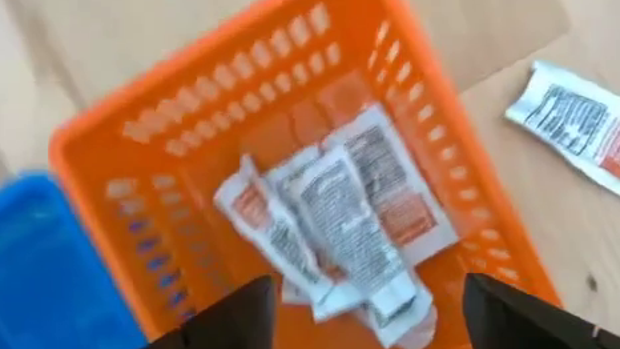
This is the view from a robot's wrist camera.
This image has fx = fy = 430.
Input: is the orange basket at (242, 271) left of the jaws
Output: yes
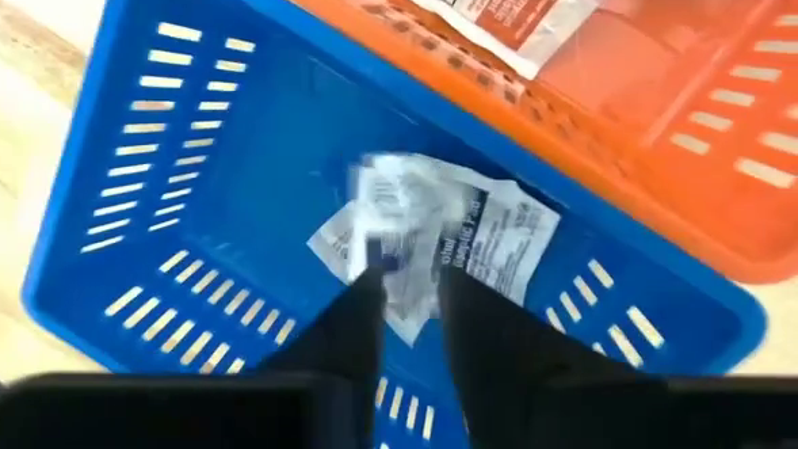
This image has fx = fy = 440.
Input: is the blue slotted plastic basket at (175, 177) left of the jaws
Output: yes
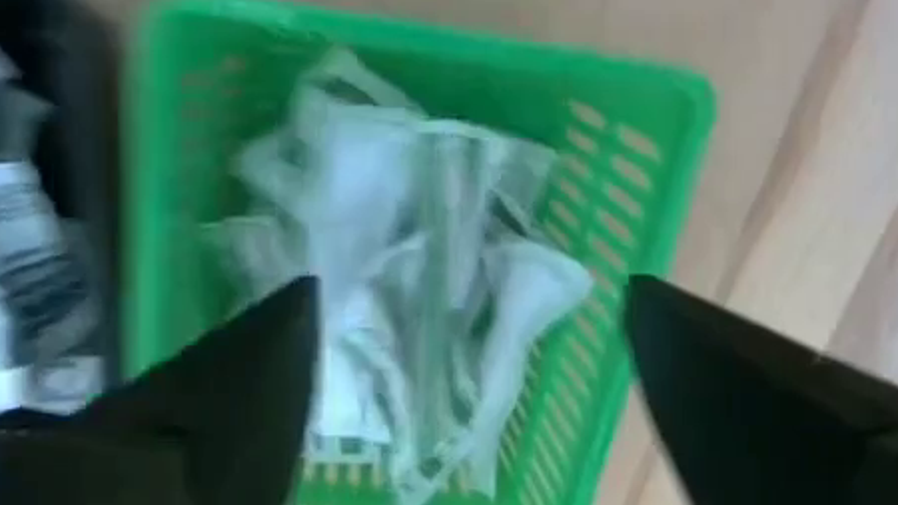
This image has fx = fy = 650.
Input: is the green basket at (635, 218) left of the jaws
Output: no
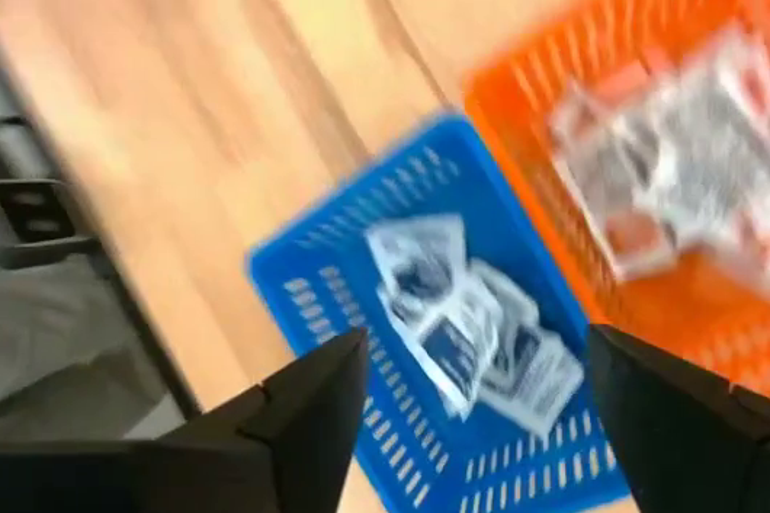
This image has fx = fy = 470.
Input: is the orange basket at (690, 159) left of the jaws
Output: no
